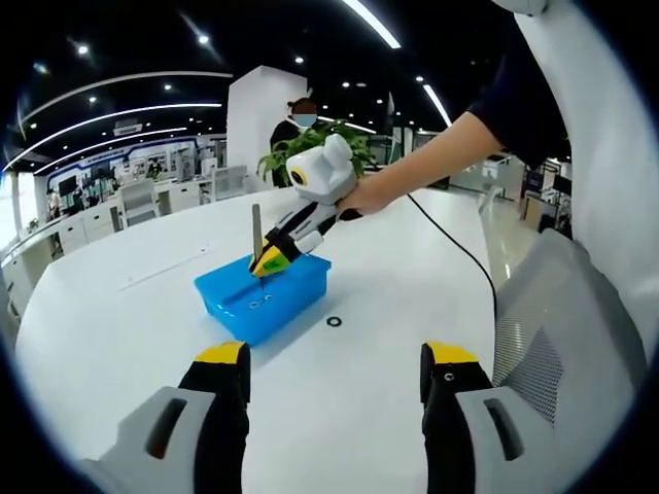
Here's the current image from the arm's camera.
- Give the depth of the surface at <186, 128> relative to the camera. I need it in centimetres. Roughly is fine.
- Approx. 418 cm
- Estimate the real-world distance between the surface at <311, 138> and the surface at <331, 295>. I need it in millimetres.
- Approx. 605 mm
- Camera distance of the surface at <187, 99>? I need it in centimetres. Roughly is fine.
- Approx. 309 cm
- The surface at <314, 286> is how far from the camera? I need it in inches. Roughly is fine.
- Approx. 12 in
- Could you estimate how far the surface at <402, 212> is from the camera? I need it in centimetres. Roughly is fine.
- Approx. 83 cm
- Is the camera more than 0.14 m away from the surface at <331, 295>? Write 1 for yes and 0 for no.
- 1
